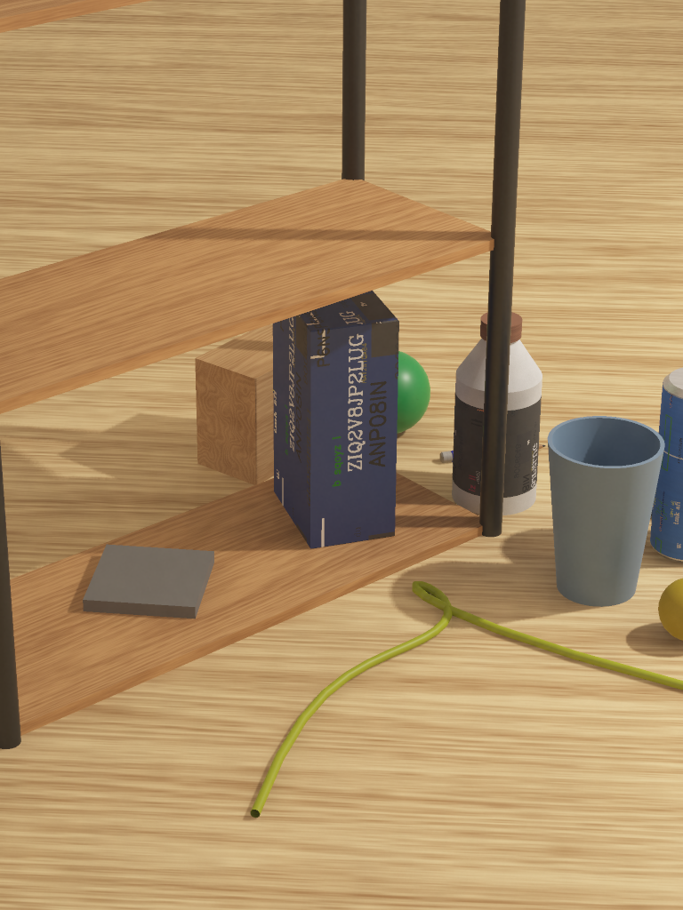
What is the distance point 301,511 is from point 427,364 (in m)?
0.330

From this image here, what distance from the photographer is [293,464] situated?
5.236 ft

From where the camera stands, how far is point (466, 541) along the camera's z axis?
5.281 feet

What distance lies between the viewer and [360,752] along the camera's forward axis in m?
1.373

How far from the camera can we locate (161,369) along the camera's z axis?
1.870 m

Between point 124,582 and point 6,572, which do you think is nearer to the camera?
point 6,572

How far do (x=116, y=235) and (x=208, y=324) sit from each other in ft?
2.559

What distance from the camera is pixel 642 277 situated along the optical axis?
2.056 metres

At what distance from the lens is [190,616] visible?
4.910 ft

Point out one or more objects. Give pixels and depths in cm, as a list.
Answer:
- box (337, 420): 154.3 cm

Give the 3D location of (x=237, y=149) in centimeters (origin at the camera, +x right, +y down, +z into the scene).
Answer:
(-11.0, -32.4, 236.4)

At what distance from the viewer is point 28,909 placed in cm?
123.5

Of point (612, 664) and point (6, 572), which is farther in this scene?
point (612, 664)

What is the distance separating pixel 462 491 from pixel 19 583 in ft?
1.106

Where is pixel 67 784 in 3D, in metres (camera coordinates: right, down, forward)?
(-0.165, 0.198, 1.341)

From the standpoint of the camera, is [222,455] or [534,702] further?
[222,455]

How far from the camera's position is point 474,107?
249.4 centimetres

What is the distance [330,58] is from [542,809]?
4.943ft
